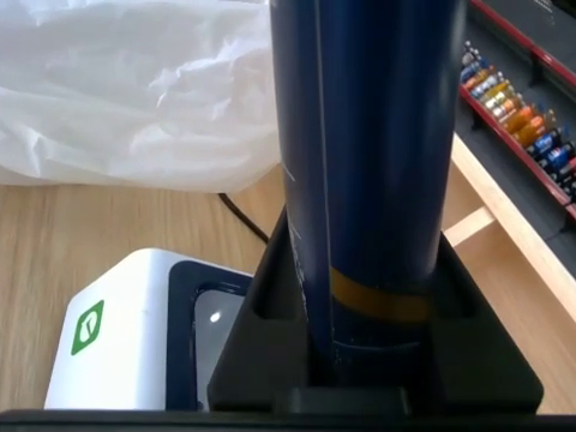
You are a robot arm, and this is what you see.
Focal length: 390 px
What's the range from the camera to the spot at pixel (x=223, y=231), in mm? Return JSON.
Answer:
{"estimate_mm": 299}
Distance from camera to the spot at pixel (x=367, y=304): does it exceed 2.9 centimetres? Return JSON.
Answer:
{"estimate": true}
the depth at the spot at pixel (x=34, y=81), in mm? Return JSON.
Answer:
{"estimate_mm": 156}
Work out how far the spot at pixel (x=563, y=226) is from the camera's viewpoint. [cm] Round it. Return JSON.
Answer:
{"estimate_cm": 174}
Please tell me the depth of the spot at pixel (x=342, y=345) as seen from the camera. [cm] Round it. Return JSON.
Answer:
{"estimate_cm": 7}
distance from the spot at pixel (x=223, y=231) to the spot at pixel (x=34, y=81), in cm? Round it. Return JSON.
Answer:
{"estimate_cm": 16}
